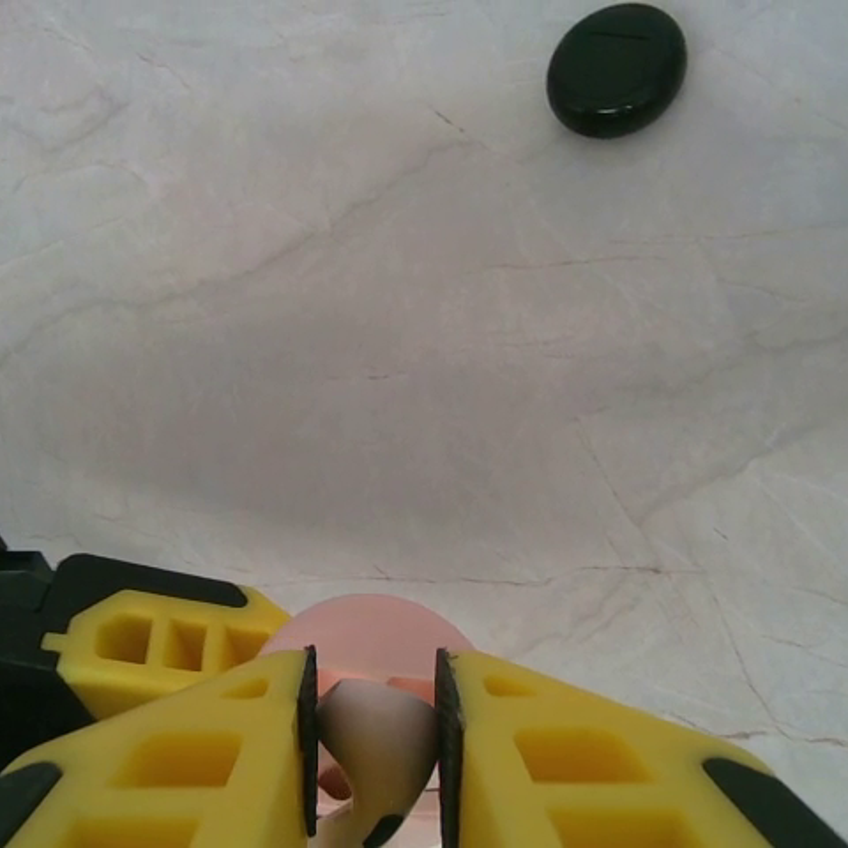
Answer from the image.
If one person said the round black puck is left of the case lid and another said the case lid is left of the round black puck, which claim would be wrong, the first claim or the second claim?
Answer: The first claim.
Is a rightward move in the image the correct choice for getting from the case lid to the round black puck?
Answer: Yes.
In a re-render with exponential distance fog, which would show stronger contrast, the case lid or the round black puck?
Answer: The case lid.
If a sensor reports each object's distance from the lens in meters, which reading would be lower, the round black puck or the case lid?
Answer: The case lid.
